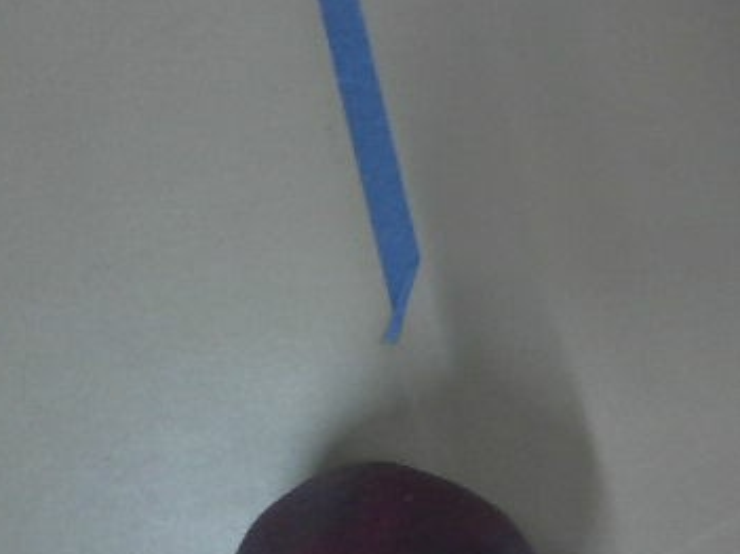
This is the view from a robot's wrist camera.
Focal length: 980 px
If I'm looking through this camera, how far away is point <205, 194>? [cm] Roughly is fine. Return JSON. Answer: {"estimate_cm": 25}
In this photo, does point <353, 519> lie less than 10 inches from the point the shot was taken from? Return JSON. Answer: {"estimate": true}
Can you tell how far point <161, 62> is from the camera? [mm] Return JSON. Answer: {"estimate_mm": 246}
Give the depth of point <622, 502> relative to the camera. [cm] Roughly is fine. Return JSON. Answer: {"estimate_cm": 24}
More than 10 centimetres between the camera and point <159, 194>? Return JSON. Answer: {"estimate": true}
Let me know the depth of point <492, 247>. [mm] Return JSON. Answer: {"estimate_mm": 240}
